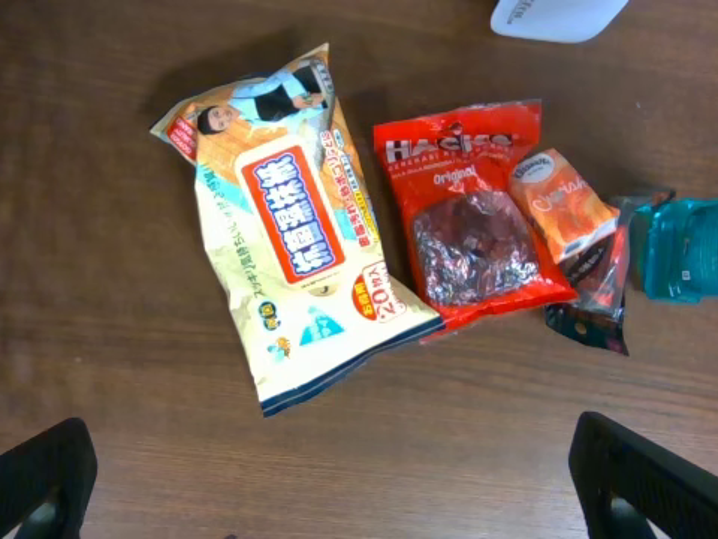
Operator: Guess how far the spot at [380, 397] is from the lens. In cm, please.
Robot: 35.6 centimeters
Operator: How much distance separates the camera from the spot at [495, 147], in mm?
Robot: 336 millimeters
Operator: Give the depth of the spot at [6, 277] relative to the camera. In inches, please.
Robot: 12.7 inches
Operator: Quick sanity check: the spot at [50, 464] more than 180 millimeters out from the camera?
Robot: no
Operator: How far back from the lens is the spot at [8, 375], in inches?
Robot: 12.6 inches
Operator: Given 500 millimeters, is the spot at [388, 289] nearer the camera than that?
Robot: yes
